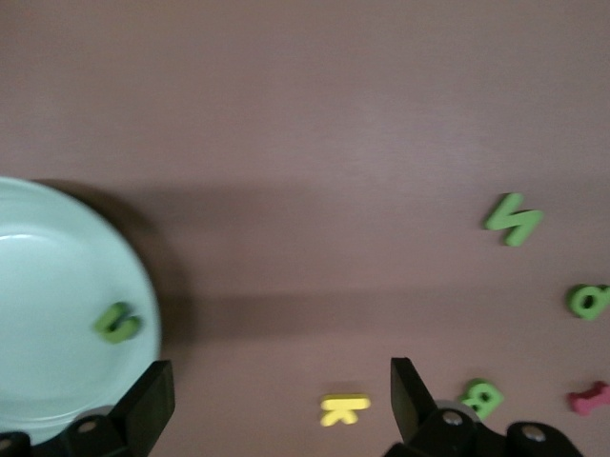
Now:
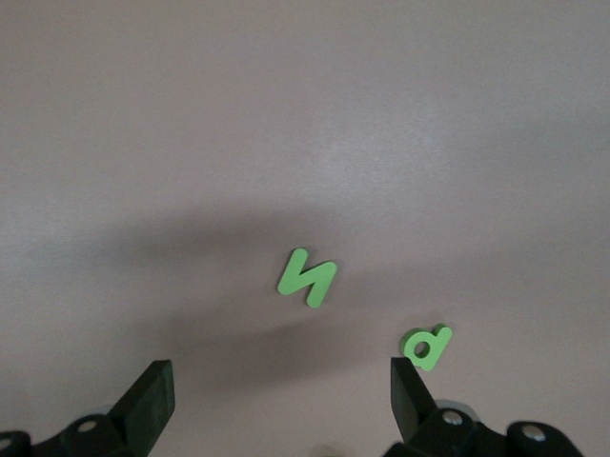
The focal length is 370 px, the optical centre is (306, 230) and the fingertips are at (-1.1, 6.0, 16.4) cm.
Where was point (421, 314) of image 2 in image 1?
[589, 273]
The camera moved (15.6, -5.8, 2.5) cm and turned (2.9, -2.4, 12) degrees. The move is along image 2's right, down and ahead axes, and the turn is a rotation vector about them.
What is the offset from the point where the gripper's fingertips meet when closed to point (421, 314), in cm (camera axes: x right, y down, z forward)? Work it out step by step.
Same point in image 1: (589, 273)
Lens distortion: small
Without the rotation = (589, 273) rotated by (-2.9, 2.4, -12) degrees = (620, 230)
Parallax in x = 620 − 421 = 199 px
Pixels from centre = 620 − 306 = 314 px
Depth = (focal length × move right − pixels from centre × move ahead) / parallax = (370 × 15.6 − 314 × 2.5) / 199 = (5772 − 785) / 199 = 4987 / 199 = 25.1 cm
Right of the camera = (x − centre x) × depth / focal length = (421 − 306) × 25.1 / 370 = 7.8 cm
Down from the camera = (y − centre y) × depth / focal length = (314 − 230) × 25.1 / 370 = 5.7 cm
From the fingertips = (right, down, depth) − fingertips = (7.8, 5.7, 25.1) − (-1.1, 6.0, 16.4) = (8.9, -0.3, 8.7) cm
Would closing now pinch that exact spot? no
